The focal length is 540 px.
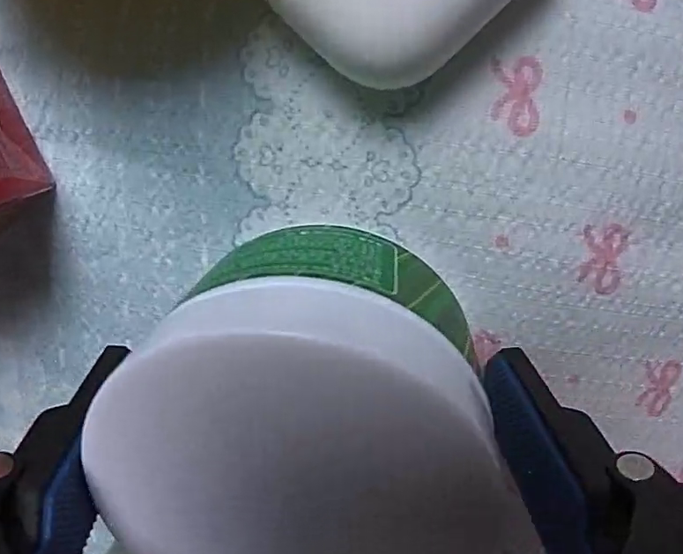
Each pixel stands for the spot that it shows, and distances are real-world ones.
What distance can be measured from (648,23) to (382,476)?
98 millimetres

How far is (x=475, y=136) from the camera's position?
10.3cm

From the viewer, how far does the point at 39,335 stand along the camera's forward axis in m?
0.133

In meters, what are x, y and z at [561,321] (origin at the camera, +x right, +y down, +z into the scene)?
(0.049, 0.011, 0.113)

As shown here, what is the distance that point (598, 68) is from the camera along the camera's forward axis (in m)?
0.094

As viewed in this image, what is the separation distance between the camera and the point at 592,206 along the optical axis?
10.3cm

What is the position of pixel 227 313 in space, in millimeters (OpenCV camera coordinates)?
(-15, 5, 73)

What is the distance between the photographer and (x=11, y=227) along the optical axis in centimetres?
12.4

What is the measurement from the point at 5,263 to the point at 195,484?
0.303 ft

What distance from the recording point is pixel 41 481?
72 millimetres

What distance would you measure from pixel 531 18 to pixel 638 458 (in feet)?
0.273

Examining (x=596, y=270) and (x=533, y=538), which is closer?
(x=596, y=270)

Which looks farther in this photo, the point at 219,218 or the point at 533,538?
the point at 533,538

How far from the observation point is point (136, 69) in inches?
4.20

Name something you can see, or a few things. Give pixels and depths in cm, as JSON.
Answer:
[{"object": "white lid", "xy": [293, 459], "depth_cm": 7.4}]

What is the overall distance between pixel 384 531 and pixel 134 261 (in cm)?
8.4

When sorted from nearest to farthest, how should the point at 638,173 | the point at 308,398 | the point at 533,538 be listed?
the point at 308,398, the point at 638,173, the point at 533,538

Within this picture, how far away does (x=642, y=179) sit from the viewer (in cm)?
10.0
